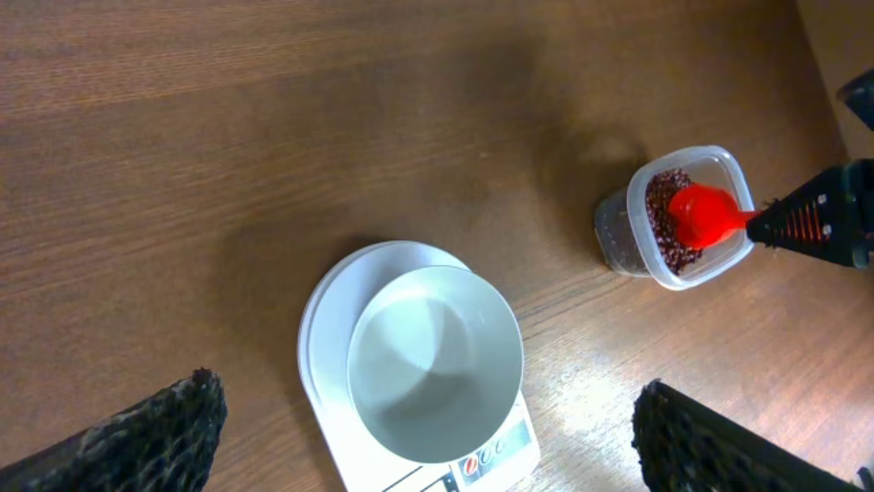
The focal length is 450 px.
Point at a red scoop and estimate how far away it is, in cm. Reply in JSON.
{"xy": [702, 209], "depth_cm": 41.0}
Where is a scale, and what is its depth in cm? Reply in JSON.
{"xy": [374, 470], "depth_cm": 30.8}
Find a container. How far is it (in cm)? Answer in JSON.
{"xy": [632, 257], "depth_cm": 41.3}
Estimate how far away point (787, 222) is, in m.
0.332
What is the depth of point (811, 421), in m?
0.566
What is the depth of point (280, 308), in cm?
31.9
